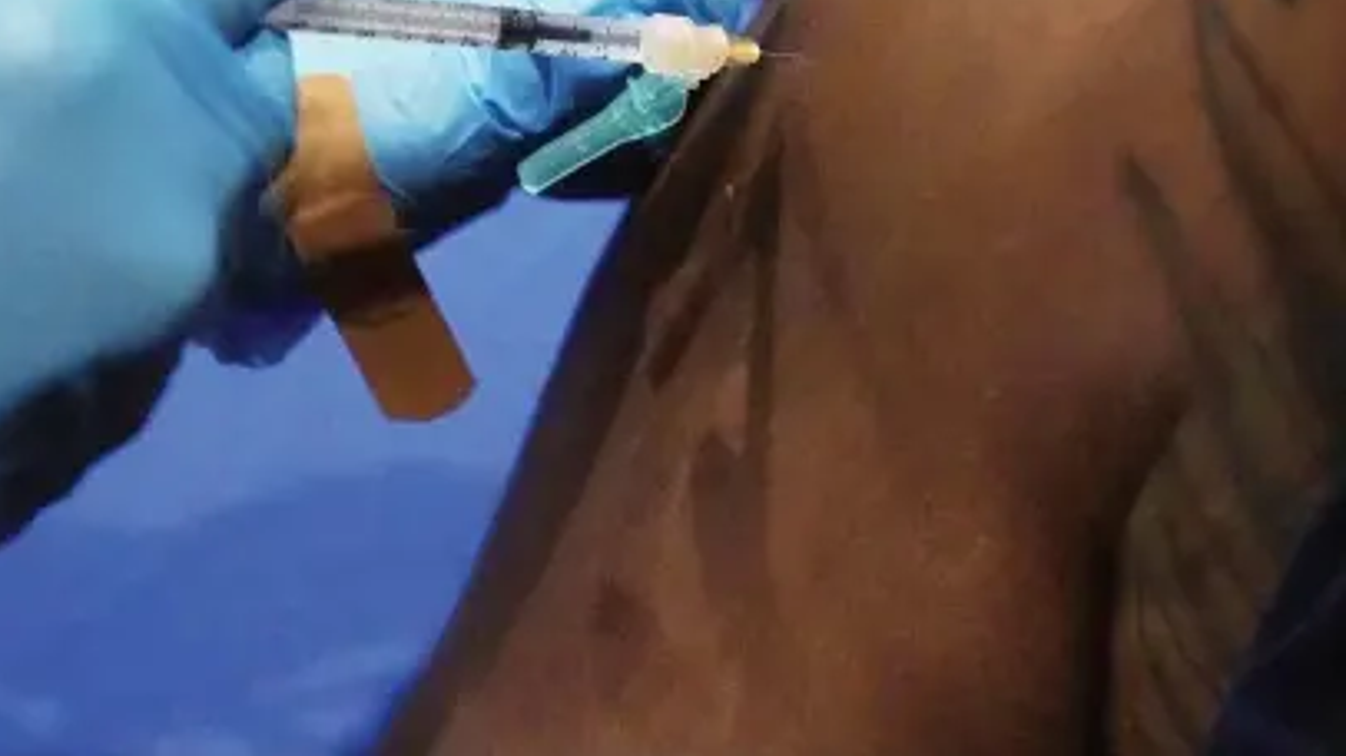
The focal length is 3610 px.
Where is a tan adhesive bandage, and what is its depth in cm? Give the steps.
Position in the image: (366, 260)
Endpoints: (296, 87), (432, 419)
Apparent size = sqrt((432 - 296)**2 + (419 - 87)**2) = 359 px
Actual size ~ 6.7 cm
Distance = focal length * actual size / apparent size = 3610 * 6.7 / 359 = 67.4 cm
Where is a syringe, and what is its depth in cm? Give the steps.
Position in the image: (525, 34)
Endpoints: (280, 8), (757, 54)
Apparent size = sqrt((757 - 280)**2 + (54 - 8)**2) = 479 px
Actual size ~ 8.9 cm
Distance = focal length * actual size / apparent size = 3610 * 8.9 / 479 = 67.1 cm
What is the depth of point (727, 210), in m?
0.648
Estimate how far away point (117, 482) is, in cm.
82.6
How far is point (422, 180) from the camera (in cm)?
71.0
